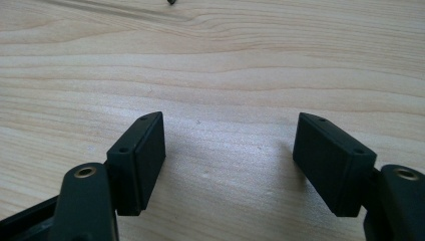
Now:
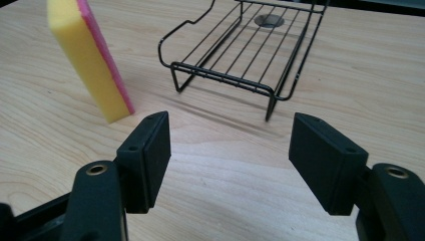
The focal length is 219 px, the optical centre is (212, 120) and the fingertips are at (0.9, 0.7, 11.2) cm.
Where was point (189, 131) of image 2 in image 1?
[60, 27]
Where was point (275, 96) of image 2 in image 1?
out of view
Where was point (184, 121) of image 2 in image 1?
[53, 16]
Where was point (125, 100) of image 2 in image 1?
out of view
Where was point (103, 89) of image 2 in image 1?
out of view
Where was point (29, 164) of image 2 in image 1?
out of view
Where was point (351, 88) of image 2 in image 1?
out of view
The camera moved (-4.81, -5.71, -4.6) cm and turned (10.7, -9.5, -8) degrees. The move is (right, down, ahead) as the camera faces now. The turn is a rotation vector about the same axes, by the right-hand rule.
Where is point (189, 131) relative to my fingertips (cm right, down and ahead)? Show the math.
Same point in image 1: (60, 27)
Lens distortion: small
With the camera's turn undone = (60, 27) rotated by (-10.7, 9.5, 8) degrees = (125, 63)
Parallax in y = 63 − 131 = -68 px
Pixels from centre = 63 − 120 = -57 px
Depth = (focal length × move down − pixels from centre × move ahead) / parallax = (219 × (-5.71) − (-57) × (-4.6)) / (-68) = (-1250.49 − 262.2) / (-68) = -1512.69 / (-68) = 22.2 cm
Right of the camera = (x − centre x) × depth / focal length = (189 − 212) × 22.2 / 219 = -2.3 cm
Down from the camera = (y − centre y) × depth / focal length = (131 − 120) × 22.2 / 219 = 1.1 cm
Offset = (right, down, depth) − fingertips = (-2.3, 1.1, 22.2) − (0.9, 0.7, 11.2) = (-3.2, 0.4, 11.0) cm
If I closed now, would that point be between the fingertips? no
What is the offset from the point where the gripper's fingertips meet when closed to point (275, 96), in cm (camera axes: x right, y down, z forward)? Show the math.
Same point in image 1: out of view, so can't triangulate
Depth ≈ 19.5 cm
Right of the camera = (x − centre x) × depth / focal length = (275 − 212) × 19.5 / 219 = 5.6 cm
Down from the camera = (y − centre y) × depth / focal length = (96 − 120) × 19.5 / 219 = -2.1 cm
Offset = (right, down, depth) − fingertips = (5.6, -2.1, 19.5) − (0.9, 0.7, 11.2) = (4.7, -2.8, 8.3) cm
If I closed now, would that point be between the fingertips? no
